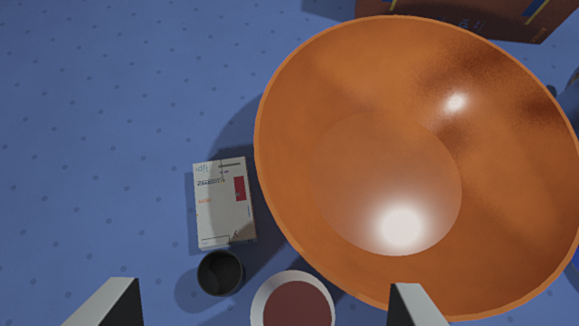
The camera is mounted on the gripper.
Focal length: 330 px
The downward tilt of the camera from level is 67°.
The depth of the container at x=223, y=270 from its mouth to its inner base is 1.3 inches.
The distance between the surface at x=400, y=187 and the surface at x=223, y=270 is 6.5 inches.
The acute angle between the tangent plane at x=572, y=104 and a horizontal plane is 87°.
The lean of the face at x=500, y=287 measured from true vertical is 19°.
